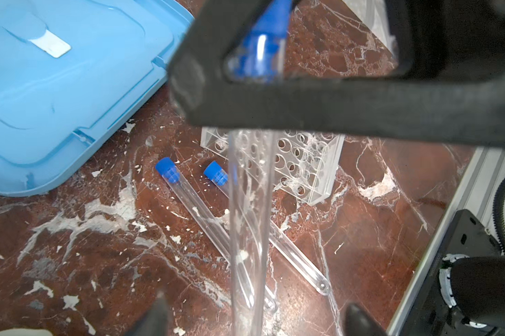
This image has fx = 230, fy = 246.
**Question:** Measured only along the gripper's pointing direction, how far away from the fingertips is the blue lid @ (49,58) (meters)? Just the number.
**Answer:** 0.181

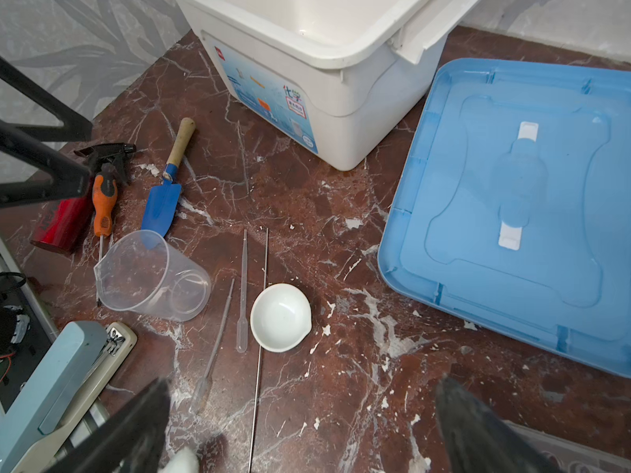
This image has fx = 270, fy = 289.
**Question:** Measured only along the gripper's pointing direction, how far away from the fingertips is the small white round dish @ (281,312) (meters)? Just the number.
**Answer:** 0.166

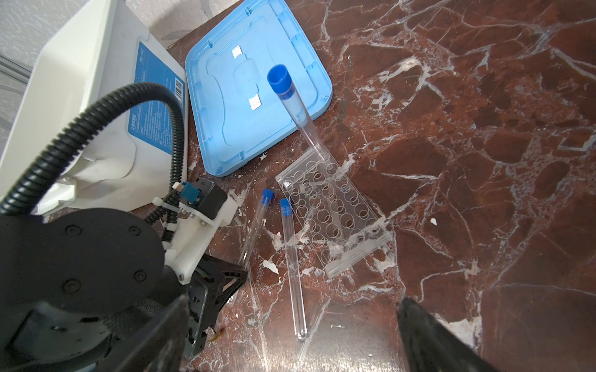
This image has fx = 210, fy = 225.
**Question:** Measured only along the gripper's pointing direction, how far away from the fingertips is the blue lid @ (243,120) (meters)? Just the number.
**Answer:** 0.323

